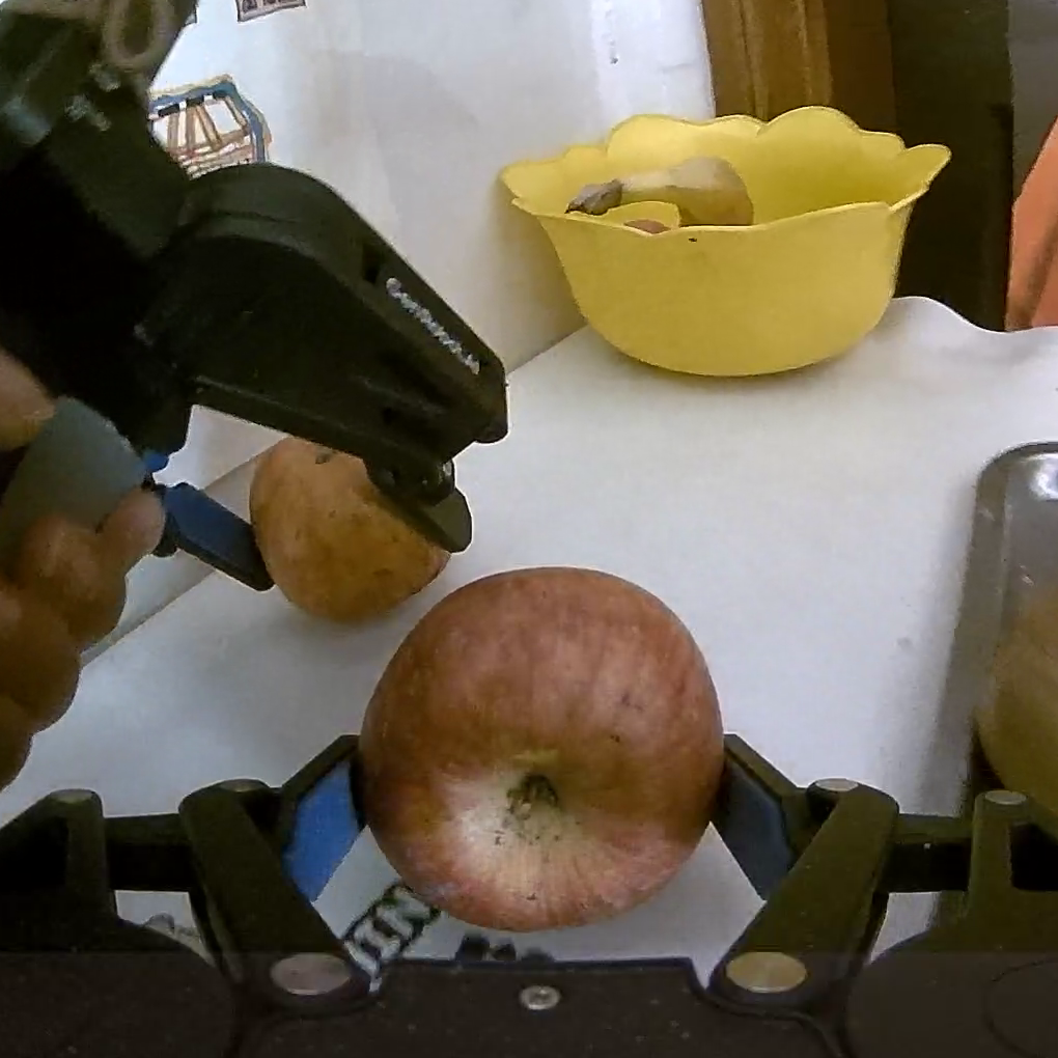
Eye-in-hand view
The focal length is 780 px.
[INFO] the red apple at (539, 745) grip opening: 6 centimetres
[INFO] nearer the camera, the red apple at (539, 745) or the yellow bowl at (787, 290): the red apple
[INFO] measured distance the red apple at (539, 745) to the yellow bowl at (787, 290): 25 centimetres
